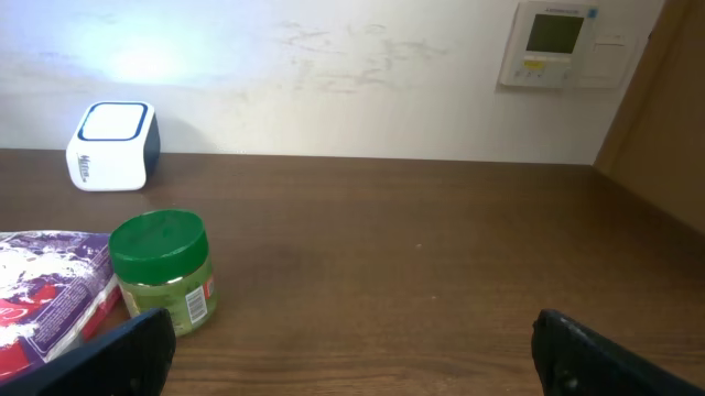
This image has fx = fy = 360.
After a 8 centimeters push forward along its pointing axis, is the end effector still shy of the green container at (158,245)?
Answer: Yes
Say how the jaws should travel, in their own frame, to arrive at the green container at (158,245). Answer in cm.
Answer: 13.9 centimeters to the left / 6.7 centimeters down / 14.5 centimeters forward
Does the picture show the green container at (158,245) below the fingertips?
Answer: No
